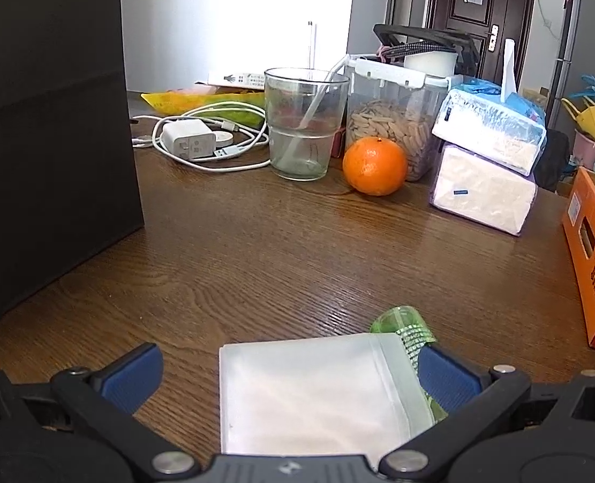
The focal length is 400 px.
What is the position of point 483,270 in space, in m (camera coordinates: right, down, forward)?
(0.150, 0.023, 0.299)

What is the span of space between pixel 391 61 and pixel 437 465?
1.488 feet

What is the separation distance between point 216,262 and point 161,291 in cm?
4.7

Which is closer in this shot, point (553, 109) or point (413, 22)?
point (553, 109)

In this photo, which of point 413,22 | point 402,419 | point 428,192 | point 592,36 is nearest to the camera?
point 402,419

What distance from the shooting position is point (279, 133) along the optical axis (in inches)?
15.12

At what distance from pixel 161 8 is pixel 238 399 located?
3576mm

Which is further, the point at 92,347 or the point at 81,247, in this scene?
the point at 81,247

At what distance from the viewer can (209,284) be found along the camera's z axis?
0.852 ft

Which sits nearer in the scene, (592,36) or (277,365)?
(277,365)

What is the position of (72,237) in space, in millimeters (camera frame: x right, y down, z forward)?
(-157, -4, 248)

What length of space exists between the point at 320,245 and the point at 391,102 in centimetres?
19.1

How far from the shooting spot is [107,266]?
0.867 ft

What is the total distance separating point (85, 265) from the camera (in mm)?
262

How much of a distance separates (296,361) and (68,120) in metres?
0.20

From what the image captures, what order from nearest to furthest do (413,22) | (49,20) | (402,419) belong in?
(402,419) < (49,20) < (413,22)

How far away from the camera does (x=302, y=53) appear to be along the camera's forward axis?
252.5 centimetres

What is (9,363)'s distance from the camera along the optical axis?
0.588 ft

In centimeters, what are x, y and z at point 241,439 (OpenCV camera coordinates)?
(-2.0, 7.3, 13.4)

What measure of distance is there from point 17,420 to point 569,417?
0.12m

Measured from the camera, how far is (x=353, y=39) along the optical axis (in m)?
2.47

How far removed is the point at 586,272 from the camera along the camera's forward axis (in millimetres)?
273

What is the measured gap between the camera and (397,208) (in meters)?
0.37
